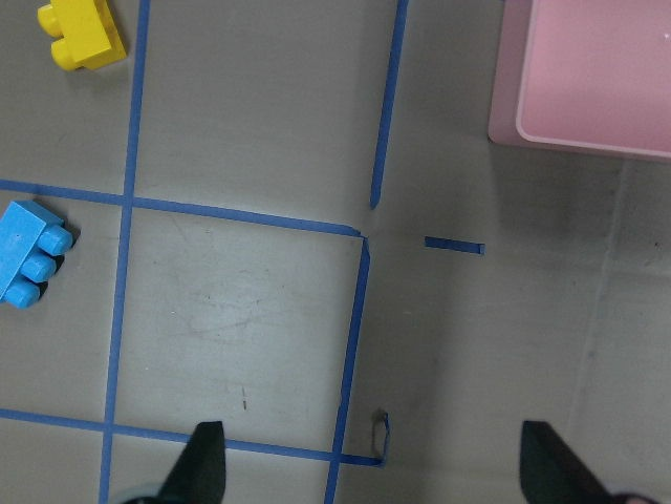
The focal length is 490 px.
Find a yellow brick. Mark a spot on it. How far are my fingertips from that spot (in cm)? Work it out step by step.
Where the fingertips would meet: at (375, 428), depth ~ 16.0 cm
Yellow brick: at (83, 35), depth ~ 43.2 cm
Forward = object depth - fingertip depth = 43.2 - 16.0 = 27.2 cm
Right of the fingertips ~ -24.0 cm
Down from the fingertips ~ -25.3 cm
Total distance = sqrt(forward**2 + right**2 + down**2) = sqrt(27.2**2 + (-24.0)**2 + (-25.3)**2) = 44.2 cm
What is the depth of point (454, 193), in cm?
48.0
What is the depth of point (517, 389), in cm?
50.5
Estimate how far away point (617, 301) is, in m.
0.493
